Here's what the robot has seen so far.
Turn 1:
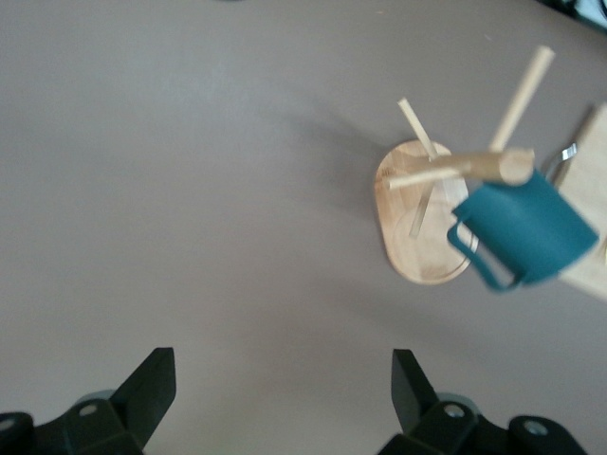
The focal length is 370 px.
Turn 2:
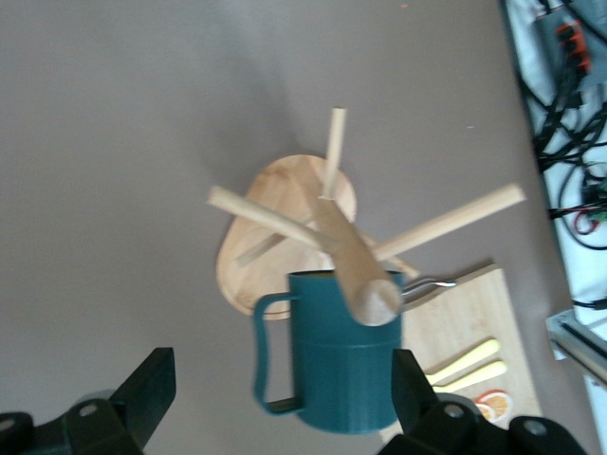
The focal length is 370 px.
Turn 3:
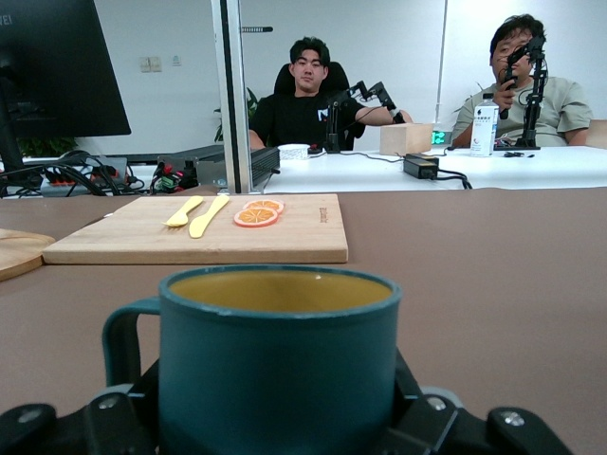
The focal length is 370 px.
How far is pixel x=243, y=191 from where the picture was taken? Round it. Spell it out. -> Twenty-six inches
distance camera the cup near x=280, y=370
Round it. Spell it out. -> Three inches
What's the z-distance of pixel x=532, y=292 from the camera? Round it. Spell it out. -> Twelve inches
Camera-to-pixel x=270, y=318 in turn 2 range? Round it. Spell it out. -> Nineteen inches
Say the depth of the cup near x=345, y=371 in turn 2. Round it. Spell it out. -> Nine inches
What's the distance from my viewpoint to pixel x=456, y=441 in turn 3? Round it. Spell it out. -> Four inches
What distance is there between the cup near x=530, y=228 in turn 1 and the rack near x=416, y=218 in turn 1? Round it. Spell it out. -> Ten inches
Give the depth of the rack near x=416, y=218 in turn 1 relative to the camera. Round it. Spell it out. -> Twenty-two inches
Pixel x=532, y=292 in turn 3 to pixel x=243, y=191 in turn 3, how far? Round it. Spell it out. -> Nineteen inches
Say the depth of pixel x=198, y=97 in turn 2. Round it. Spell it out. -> Sixteen inches
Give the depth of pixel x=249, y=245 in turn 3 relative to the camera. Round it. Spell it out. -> Fifteen inches
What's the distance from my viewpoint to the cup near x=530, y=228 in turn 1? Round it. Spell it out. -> Twelve inches
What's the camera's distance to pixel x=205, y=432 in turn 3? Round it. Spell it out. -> Four inches
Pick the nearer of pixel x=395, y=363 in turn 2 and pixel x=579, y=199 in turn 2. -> Pixel x=395, y=363 in turn 2
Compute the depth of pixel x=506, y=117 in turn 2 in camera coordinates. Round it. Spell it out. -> Seventeen inches
